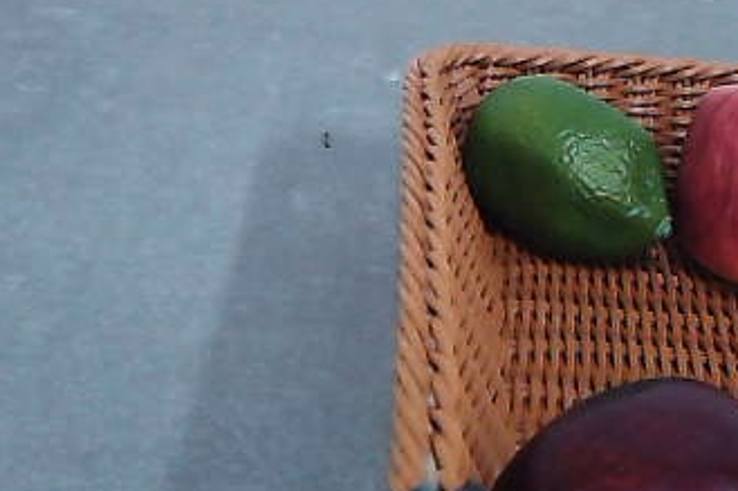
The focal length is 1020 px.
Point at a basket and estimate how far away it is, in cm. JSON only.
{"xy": [512, 335], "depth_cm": 33.6}
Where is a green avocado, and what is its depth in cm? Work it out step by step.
Location: (564, 171)
Edges: (476, 114), (660, 237)
Size in pixels = sqrt((660 - 476)^2 + (237 - 114)^2) = 221 px
True size: about 8.0 cm
Depth = focal length * true size / size in pixels = 1020 * 8.0 / 221 = 36.9 cm
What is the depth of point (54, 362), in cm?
32.1
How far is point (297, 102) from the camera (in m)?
0.500
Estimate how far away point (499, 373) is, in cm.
31.0
